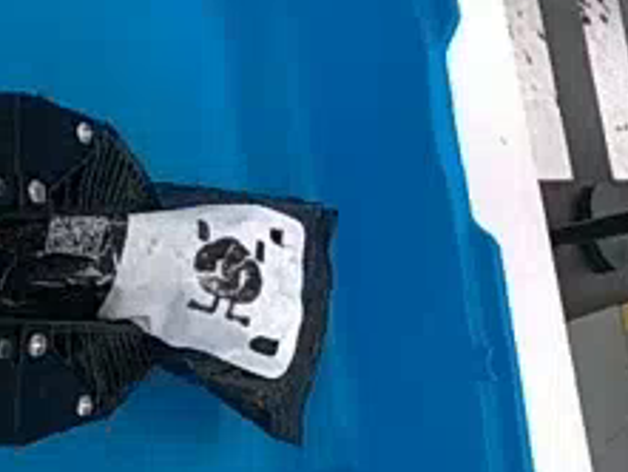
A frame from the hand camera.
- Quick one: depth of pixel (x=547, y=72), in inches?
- Approximately 81.7 in
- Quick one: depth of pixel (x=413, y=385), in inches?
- Approximately 9.7 in
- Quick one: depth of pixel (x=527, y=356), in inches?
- Approximately 14.5 in
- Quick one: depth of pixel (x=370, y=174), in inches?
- Approximately 10.3 in
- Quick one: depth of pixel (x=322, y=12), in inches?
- Approximately 10.9 in
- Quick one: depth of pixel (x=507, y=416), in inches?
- Approximately 9.0 in
